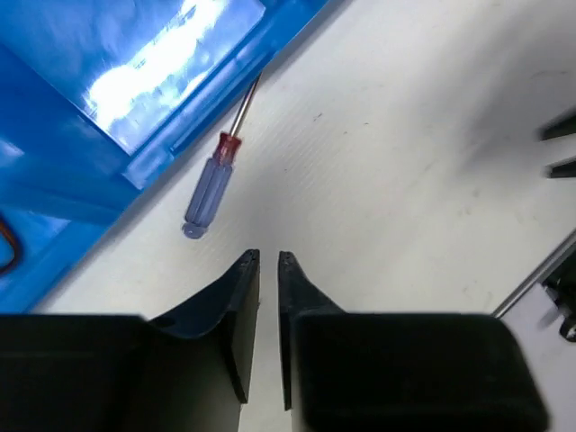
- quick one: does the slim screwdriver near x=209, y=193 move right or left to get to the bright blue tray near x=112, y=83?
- Left
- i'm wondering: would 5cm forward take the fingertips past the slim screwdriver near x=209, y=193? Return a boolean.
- False
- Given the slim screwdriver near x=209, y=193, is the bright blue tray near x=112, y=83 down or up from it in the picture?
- Up
